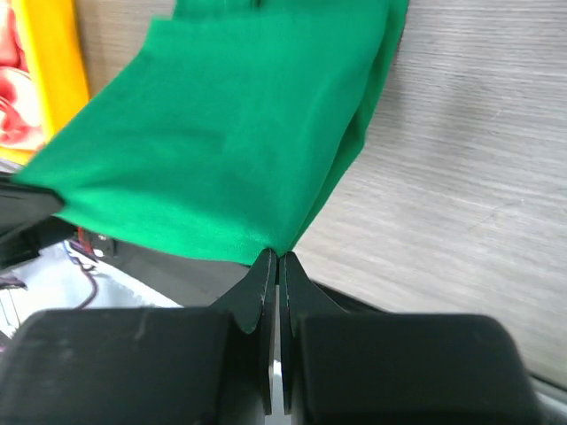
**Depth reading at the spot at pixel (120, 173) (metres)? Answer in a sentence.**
The z-distance from the camera to the spot at pixel (120, 173) is 0.202 metres.

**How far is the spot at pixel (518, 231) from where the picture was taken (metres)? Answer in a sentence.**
The estimated depth of the spot at pixel (518, 231) from the camera is 0.228 metres.

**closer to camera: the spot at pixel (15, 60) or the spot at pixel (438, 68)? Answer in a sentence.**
In the depth comparison of the spot at pixel (15, 60) and the spot at pixel (438, 68), the closer one is the spot at pixel (438, 68).

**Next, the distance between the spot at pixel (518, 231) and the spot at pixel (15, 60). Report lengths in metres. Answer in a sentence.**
The vector from the spot at pixel (518, 231) to the spot at pixel (15, 60) has a length of 0.545 metres.

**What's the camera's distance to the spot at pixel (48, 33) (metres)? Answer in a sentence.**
From where the picture was taken, the spot at pixel (48, 33) is about 0.349 metres away.

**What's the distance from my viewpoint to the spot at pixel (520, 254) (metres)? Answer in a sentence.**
The spot at pixel (520, 254) has a depth from the camera of 0.233 metres.

